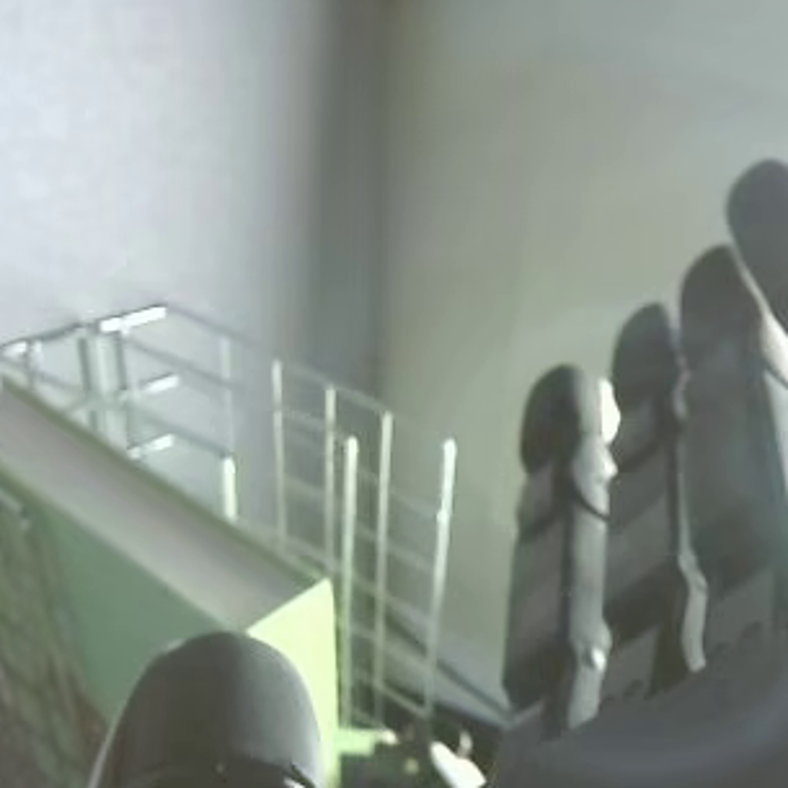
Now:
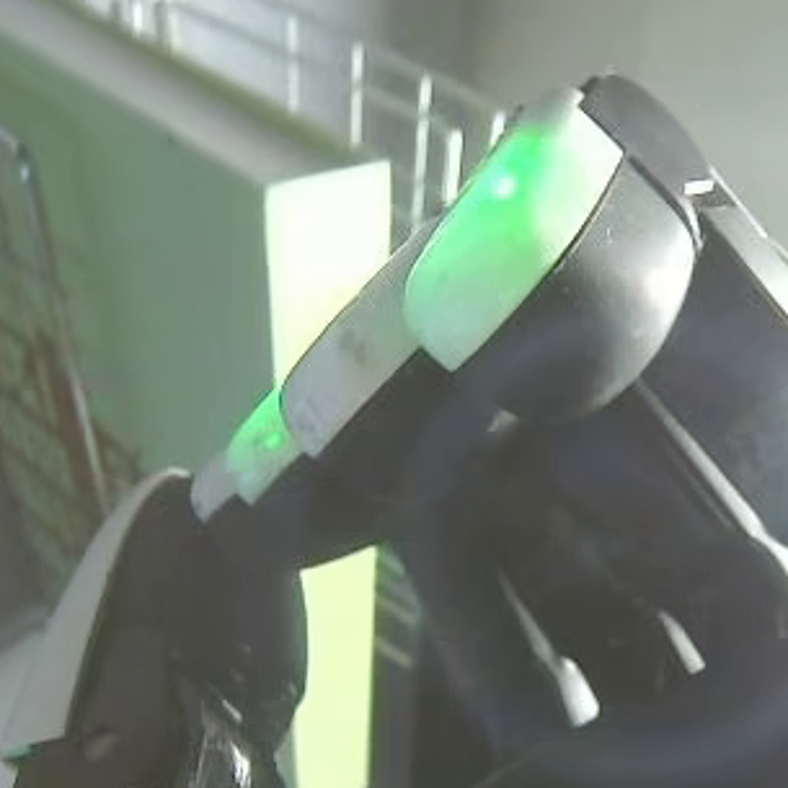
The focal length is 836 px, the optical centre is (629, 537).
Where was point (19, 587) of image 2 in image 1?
out of view
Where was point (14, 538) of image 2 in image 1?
out of view
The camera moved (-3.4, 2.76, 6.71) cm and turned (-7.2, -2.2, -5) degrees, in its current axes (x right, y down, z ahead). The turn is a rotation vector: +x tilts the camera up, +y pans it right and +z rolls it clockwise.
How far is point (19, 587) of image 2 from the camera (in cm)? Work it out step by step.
Same point in image 1: out of view, so can't triangulate
Estimated depth ≈ 34.0 cm
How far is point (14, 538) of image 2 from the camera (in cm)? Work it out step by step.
Same point in image 1: out of view, so can't triangulate
Estimated depth ≈ 32.8 cm
